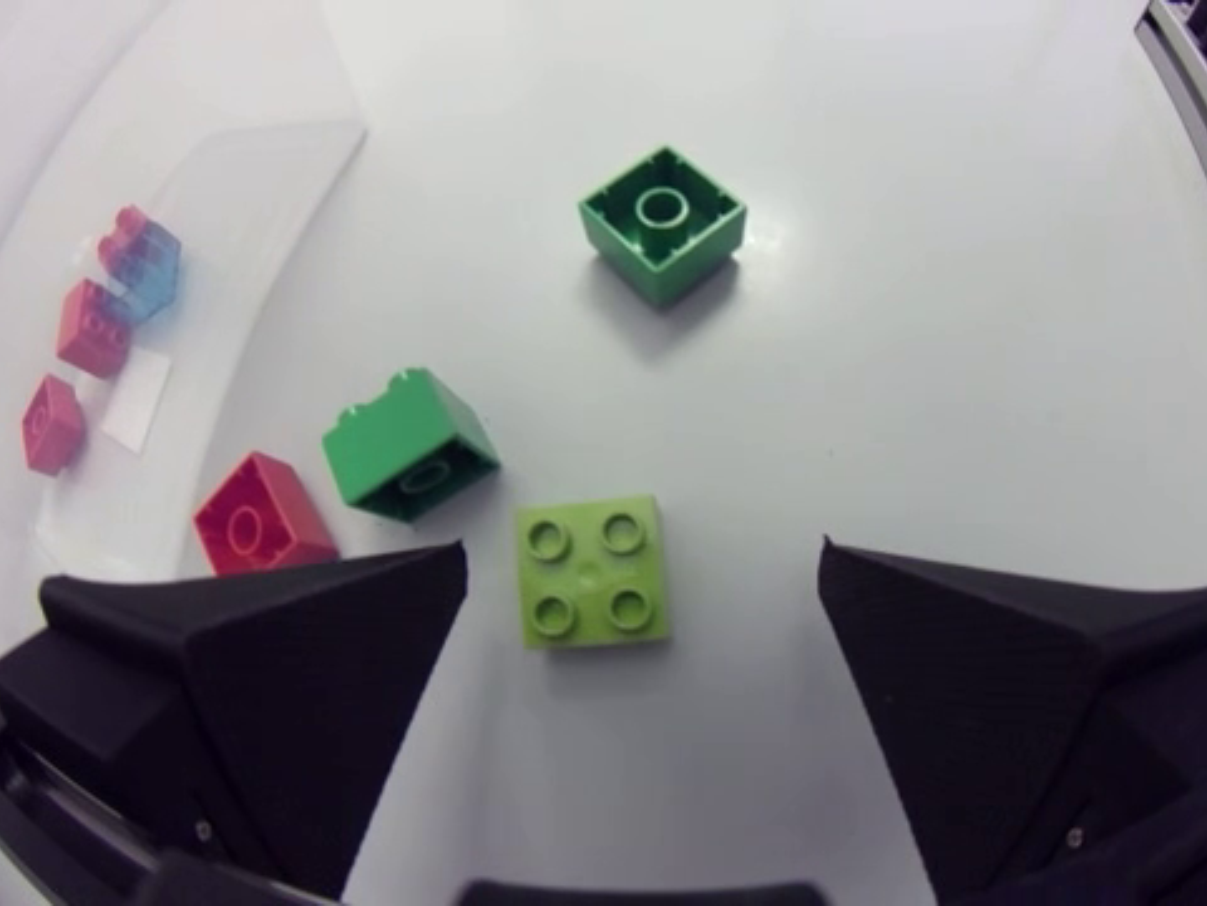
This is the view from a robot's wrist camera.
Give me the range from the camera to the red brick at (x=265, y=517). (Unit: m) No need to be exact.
0.13 metres
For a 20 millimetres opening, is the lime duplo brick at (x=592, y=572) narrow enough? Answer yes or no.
no
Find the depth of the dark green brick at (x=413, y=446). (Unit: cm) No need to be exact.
12 centimetres
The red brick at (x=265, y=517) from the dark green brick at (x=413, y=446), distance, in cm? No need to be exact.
6 centimetres
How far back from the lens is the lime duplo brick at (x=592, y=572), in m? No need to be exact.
0.12 metres
